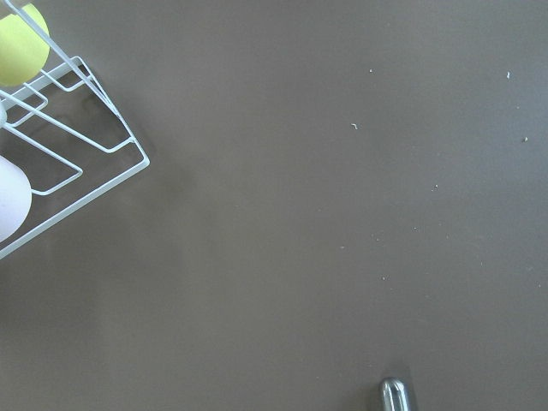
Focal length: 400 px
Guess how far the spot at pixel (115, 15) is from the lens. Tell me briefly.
420 mm from the camera.
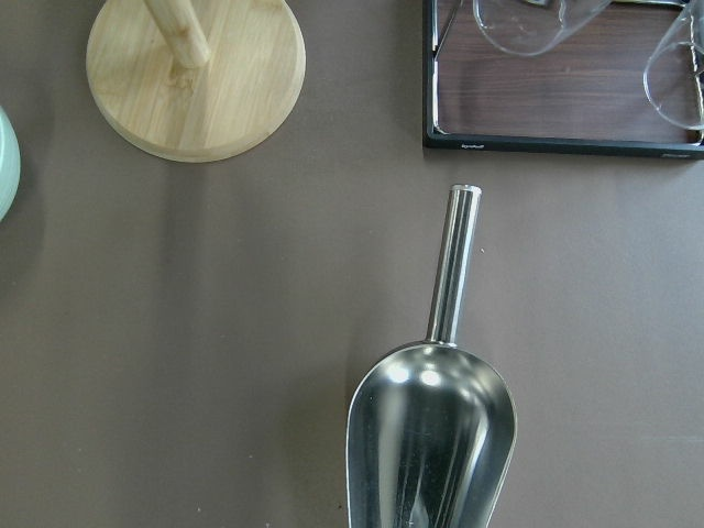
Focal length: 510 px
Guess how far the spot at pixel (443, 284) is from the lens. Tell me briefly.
295 mm from the camera.
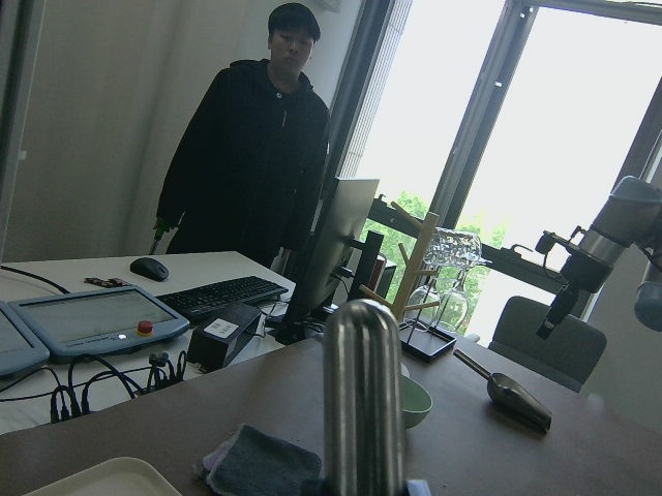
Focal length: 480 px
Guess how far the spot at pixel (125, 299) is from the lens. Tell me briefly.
1092 mm from the camera.
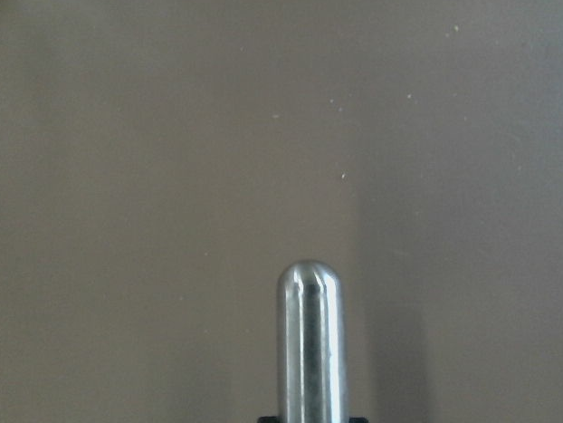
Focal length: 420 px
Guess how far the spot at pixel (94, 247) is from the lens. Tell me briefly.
222 mm from the camera.
